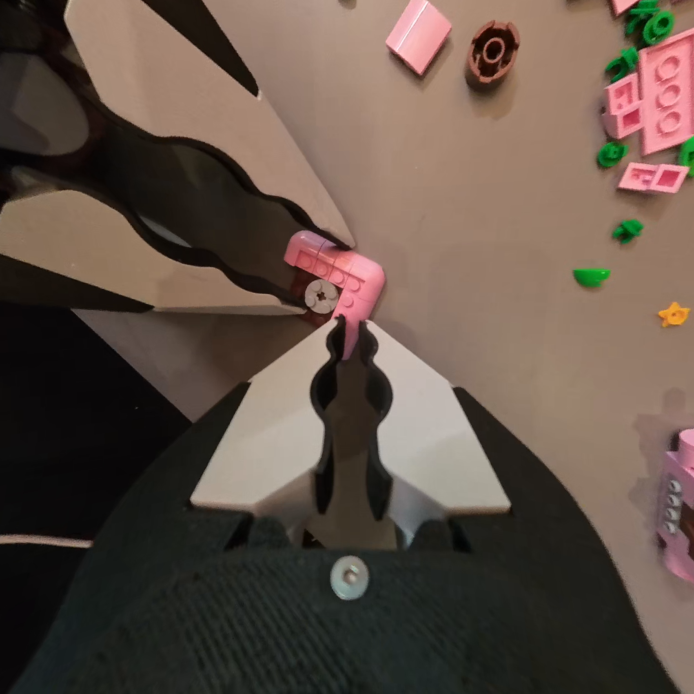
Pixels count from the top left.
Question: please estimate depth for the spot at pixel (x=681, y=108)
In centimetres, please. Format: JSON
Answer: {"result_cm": 11.0}

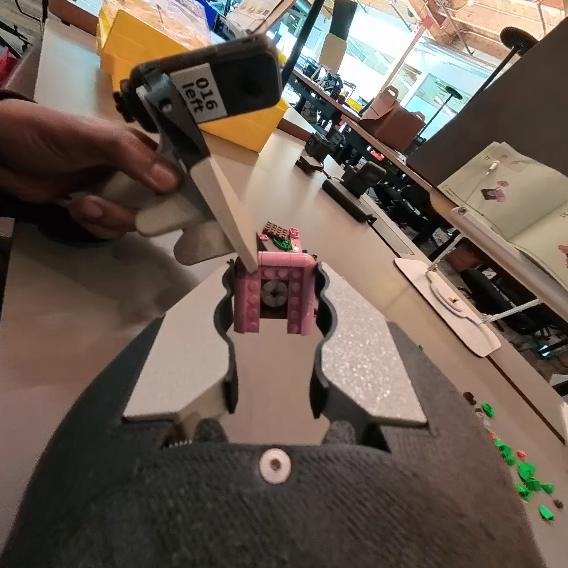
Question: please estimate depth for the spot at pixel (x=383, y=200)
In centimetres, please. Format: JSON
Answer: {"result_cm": 220.7}

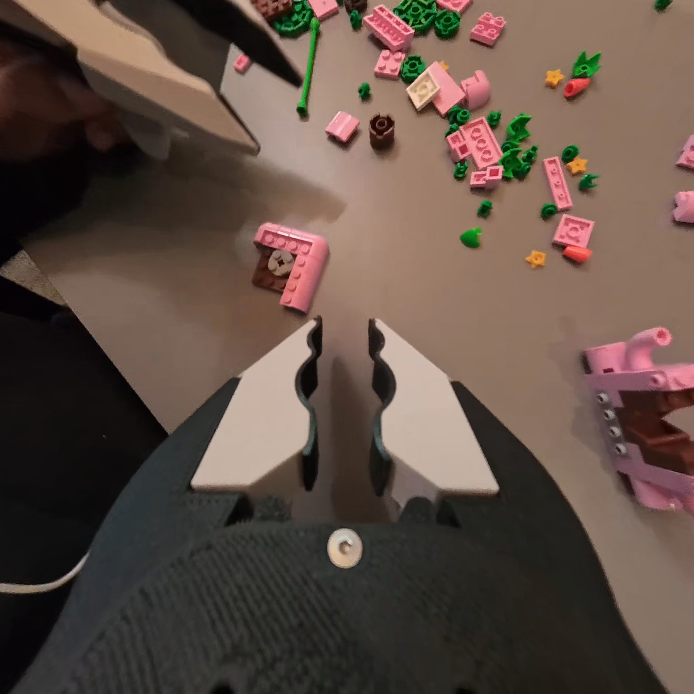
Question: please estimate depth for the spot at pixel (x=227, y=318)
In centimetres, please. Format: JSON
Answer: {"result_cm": 18.3}

